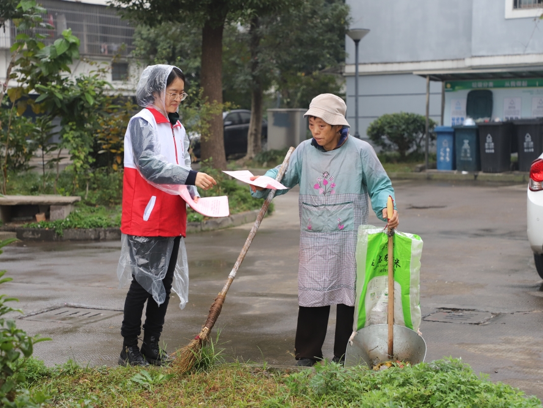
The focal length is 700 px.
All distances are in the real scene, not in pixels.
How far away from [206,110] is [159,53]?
46.3 feet

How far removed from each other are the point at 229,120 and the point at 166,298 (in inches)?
841

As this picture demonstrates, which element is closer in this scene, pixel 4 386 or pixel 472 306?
pixel 4 386

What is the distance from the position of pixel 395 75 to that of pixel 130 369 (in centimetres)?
2046

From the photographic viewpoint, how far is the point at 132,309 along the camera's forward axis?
13.6 feet

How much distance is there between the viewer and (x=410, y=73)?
897 inches

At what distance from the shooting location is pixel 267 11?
1257 centimetres

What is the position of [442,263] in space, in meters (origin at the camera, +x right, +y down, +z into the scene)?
(1.81, 0.63, 7.48)

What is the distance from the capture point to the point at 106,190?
11527 millimetres

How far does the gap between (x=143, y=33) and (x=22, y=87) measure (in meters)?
18.4

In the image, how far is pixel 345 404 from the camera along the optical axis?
319 cm

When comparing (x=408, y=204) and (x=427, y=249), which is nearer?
(x=427, y=249)

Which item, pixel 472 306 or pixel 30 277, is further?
pixel 30 277

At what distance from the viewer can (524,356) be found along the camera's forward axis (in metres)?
4.27

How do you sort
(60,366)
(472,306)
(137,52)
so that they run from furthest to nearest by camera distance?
(137,52), (472,306), (60,366)

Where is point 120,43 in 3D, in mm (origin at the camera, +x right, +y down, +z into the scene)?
(-7756, -8226, 36049)

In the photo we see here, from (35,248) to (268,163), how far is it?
12.3m

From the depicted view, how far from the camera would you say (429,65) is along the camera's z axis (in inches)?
886

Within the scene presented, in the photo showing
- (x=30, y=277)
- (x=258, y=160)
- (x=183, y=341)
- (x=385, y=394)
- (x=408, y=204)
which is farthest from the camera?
(x=258, y=160)

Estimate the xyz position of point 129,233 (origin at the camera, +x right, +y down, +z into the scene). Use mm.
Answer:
(-822, 168, 4065)

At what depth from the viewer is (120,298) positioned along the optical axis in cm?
616

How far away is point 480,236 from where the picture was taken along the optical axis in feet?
30.0

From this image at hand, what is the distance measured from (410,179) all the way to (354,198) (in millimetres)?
14447
